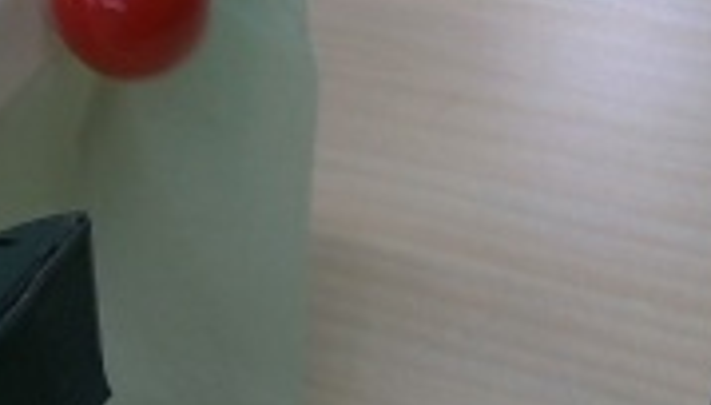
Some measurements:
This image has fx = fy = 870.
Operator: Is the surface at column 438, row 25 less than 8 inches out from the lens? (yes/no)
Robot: no
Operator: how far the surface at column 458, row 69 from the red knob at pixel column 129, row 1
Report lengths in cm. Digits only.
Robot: 21
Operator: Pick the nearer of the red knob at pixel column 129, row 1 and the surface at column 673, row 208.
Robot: red knob at pixel column 129, row 1
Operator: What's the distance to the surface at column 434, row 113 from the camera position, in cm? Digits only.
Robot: 31
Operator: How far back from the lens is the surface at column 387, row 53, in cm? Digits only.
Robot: 34
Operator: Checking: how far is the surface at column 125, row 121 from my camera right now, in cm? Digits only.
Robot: 16
